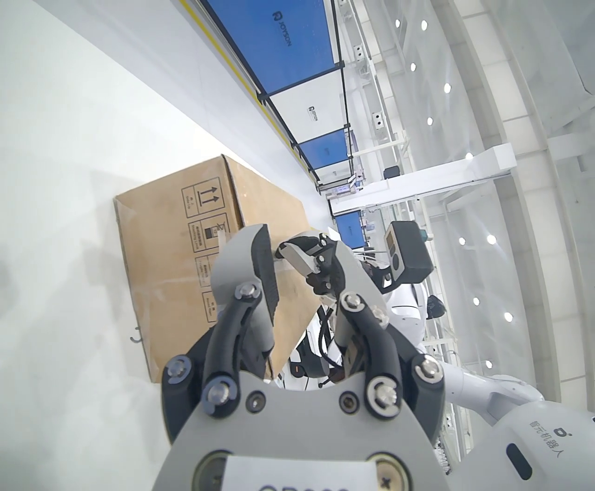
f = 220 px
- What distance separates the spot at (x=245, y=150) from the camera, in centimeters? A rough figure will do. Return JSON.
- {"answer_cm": 211}
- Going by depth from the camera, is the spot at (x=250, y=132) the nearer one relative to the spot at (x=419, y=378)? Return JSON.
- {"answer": false}
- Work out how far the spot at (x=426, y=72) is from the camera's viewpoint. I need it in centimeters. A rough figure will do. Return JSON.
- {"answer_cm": 462}
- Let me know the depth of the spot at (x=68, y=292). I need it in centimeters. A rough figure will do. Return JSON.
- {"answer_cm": 20}
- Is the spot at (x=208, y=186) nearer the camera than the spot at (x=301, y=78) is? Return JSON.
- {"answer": true}
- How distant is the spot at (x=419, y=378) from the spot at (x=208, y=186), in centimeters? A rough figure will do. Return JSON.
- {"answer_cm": 23}
